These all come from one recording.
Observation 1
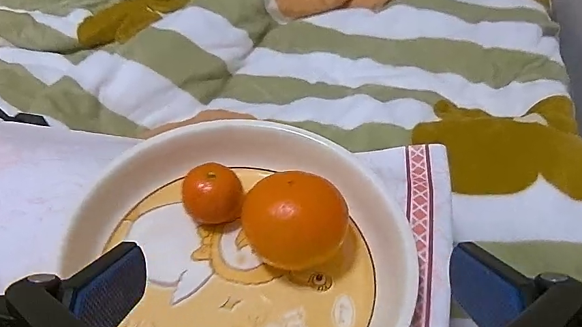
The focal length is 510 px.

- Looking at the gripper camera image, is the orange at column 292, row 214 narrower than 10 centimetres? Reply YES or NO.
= YES.
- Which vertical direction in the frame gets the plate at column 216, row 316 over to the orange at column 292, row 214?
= up
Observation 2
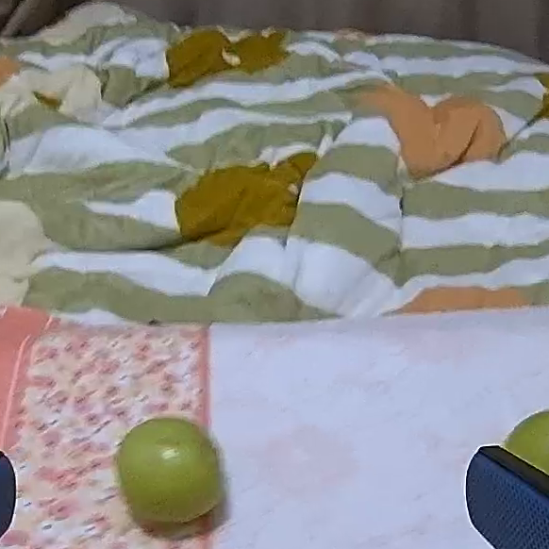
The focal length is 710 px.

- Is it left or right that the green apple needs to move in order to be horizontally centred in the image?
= right
